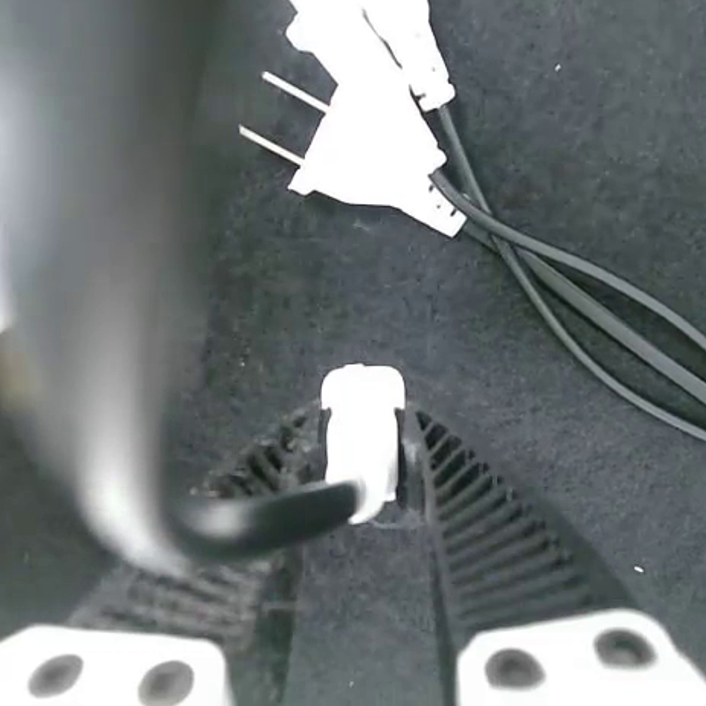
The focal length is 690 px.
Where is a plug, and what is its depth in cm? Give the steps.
Pixel: (374, 153)
Edges: (344, 201), (378, 81)
Size in pixels = √((378 - 344)² + (201 - 81)²) = 125 px
True size ≈ 2.7 cm
Depth = focal length · true size / size in pixels = 690 · 2.7 / 125 = 14.9 cm
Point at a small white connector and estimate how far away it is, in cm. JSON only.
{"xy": [394, 0], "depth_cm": 13.8}
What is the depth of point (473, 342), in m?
0.170
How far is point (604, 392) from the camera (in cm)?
17.3
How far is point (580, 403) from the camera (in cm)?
17.4
